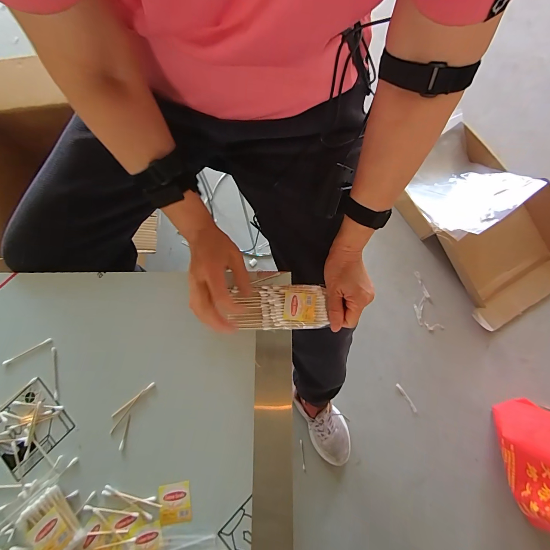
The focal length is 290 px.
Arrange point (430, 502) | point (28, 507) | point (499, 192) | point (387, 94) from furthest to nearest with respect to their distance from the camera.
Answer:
point (499, 192) → point (430, 502) → point (28, 507) → point (387, 94)

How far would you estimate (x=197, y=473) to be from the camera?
378 millimetres

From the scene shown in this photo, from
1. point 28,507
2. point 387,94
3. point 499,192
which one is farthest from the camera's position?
point 499,192

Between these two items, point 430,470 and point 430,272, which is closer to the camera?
point 430,470

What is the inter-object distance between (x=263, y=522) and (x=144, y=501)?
153 millimetres

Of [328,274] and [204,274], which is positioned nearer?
[204,274]

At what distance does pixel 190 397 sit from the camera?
402mm

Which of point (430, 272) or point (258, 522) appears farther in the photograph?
point (430, 272)

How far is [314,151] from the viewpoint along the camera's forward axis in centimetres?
41.4

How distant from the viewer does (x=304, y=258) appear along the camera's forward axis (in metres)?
0.449

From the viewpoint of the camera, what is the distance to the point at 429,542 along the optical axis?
28.57 inches

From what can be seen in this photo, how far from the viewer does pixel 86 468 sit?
0.380m

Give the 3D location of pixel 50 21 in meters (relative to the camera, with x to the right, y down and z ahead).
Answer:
(-0.181, -0.204, 0.234)

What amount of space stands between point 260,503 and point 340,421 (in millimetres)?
471

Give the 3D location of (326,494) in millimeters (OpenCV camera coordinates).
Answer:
(135, 572, 757)

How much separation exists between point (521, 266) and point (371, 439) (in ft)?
2.204

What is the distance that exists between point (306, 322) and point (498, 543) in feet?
2.753

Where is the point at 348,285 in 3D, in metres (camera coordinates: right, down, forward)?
(0.098, 0.014, 0.392)

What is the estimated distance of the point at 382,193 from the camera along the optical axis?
339 mm

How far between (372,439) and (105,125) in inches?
35.15

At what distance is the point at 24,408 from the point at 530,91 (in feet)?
5.347

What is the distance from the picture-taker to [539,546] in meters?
0.703

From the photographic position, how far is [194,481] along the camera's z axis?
0.375 meters
